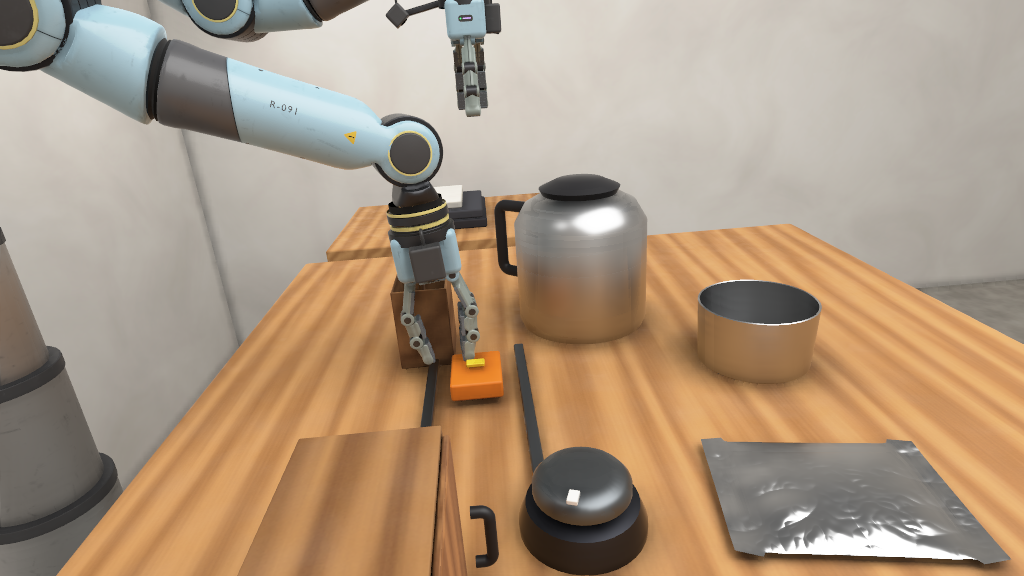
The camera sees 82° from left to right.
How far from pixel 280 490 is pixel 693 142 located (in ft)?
7.32

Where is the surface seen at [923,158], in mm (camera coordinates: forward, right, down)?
(2364, 1655, -521)

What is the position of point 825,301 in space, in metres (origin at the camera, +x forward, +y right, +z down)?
(0.814, 0.434, 0.019)

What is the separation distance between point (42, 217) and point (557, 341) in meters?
1.40

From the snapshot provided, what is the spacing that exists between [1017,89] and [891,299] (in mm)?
2216

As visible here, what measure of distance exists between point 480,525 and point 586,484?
99 mm

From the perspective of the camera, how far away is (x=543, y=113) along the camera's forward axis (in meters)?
2.20

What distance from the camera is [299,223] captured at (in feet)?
7.53

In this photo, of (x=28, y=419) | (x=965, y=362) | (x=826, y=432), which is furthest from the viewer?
(x=28, y=419)

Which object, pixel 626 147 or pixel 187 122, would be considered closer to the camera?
pixel 187 122

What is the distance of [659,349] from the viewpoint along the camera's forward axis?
717 mm

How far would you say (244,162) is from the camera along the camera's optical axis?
2.20 metres

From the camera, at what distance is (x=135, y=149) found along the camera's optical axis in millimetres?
1846

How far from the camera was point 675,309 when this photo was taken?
0.82 metres

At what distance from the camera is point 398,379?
0.69 meters

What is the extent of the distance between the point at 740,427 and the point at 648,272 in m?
0.43

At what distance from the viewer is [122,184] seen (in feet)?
5.79

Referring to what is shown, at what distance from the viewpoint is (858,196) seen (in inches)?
94.66

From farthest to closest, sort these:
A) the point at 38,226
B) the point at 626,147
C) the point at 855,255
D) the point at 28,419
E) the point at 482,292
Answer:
1. the point at 855,255
2. the point at 626,147
3. the point at 38,226
4. the point at 482,292
5. the point at 28,419

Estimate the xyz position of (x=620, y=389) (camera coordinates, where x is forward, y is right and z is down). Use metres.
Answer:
(0.639, 0.118, 0.110)

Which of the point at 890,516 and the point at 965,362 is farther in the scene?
the point at 965,362

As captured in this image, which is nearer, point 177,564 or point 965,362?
point 177,564

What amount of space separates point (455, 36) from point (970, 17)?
7.741 feet
